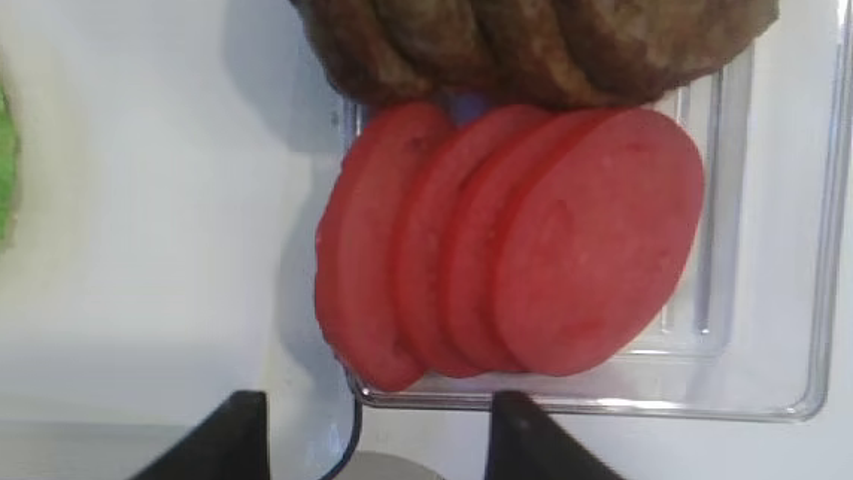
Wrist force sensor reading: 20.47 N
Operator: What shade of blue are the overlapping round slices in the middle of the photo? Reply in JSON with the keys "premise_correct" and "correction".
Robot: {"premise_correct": false, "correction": "The overlapping slices are red, not blue."}
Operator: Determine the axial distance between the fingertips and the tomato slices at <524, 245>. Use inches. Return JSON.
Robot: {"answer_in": 3.3}
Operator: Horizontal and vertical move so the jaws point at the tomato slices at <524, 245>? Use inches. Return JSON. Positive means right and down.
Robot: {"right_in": 1.6, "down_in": -0.3}
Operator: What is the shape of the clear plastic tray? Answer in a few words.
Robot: Rectangular with rounded corners
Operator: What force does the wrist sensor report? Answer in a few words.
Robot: 20.47 N
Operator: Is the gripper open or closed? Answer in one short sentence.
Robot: The gripper is open.
